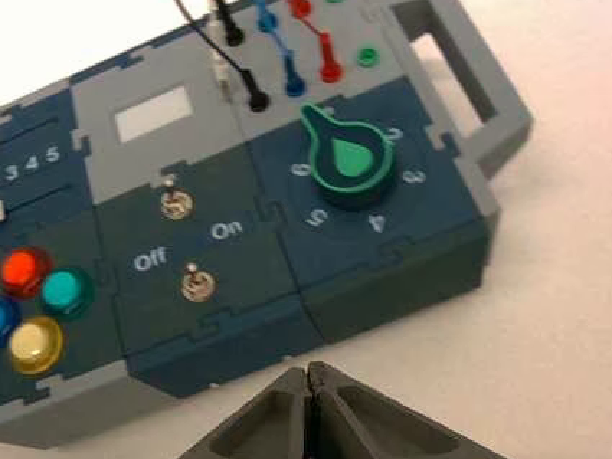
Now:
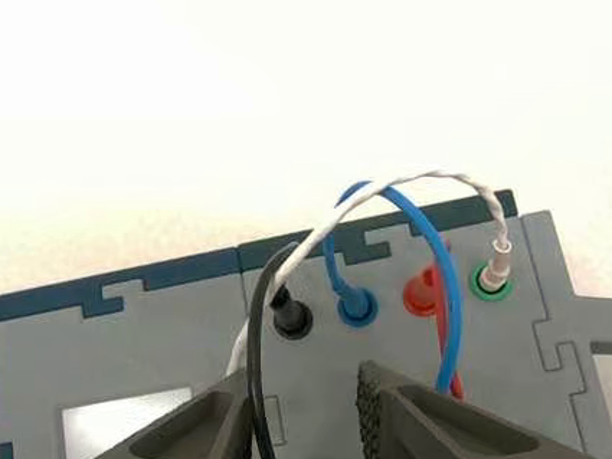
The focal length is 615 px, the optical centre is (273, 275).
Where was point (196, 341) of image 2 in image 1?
[184, 62]
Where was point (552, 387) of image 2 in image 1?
[372, 28]
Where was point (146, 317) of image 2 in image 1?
[157, 59]
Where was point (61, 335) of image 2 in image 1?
[109, 81]
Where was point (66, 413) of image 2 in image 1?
[117, 114]
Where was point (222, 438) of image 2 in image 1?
on the gripper
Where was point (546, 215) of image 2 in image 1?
out of view
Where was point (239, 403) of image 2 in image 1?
on the gripper
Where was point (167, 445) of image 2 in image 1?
on the gripper
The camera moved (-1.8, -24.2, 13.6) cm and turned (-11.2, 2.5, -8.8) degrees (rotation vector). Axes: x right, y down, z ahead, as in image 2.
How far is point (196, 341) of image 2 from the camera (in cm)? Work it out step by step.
Match in image 1: (184, 62)
Lens distortion: small
Corrected for the turn = (184, 62) rotated by (11.2, -2.5, 8.8) degrees = (194, -101)
Shift in y = -101 − 341 = -442 px
Pixels from centre = -101 − 275 = -376 px
Depth = (focal length × move down − pixels from centre × move ahead) / shift = (615 × (-24.2) − (-376) × 13.6) / (-442) = (-14883 − (-5113.6)) / (-442) = -9769.4 / (-442) = 22.1 cm
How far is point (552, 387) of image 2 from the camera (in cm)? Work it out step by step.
Match in image 1: (372, 28)
Lens distortion: small
Corrected for the turn = (372, 28) rotated by (11.2, -2.5, 8.8) degrees = (403, -104)
Shift in y = -104 − 387 = -491 px
Pixels from centre = -104 − 275 = -379 px
Depth = (focal length × move down − pixels from centre × move ahead) / shift = (615 × (-24.2) − (-379) × 13.6) / (-491) = (-14883 − (-5154.4)) / (-491) = -9728.6 / (-491) = 19.8 cm
